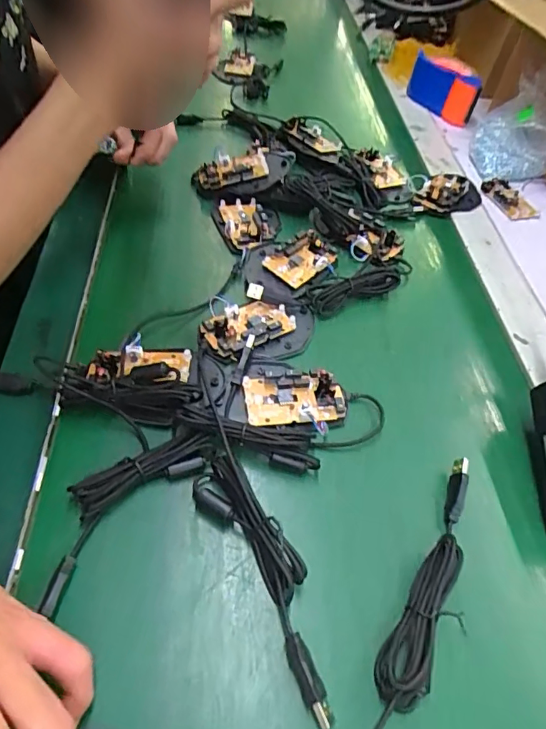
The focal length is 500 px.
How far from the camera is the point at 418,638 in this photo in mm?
286

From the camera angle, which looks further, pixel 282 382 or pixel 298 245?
pixel 298 245

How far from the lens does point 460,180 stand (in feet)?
2.206

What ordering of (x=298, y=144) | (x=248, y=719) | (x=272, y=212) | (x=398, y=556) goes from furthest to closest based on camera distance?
(x=298, y=144)
(x=272, y=212)
(x=398, y=556)
(x=248, y=719)

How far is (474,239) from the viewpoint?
0.604 meters

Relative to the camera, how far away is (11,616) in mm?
245

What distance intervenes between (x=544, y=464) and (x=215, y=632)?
0.266m

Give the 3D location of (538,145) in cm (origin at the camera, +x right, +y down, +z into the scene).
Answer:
(34.5, -28.4, 64.7)

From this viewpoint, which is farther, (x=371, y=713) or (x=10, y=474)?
(x=10, y=474)

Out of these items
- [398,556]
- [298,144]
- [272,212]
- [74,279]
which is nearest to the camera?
[398,556]

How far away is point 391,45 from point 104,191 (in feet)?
2.710

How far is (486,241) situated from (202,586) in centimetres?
50.3

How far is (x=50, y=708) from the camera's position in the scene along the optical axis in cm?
22.3

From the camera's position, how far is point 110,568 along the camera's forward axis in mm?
313

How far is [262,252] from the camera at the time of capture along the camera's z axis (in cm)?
52.9

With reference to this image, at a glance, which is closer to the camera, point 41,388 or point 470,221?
point 41,388

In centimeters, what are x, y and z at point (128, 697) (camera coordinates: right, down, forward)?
(-7.8, 18.1, 27.0)

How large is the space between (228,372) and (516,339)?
11.15 inches

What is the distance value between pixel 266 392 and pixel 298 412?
33 millimetres

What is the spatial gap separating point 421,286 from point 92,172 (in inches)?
15.84

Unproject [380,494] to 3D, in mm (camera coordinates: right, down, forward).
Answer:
(79, 95, 366)

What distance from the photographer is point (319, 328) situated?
48.1cm

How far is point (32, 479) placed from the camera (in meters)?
0.353
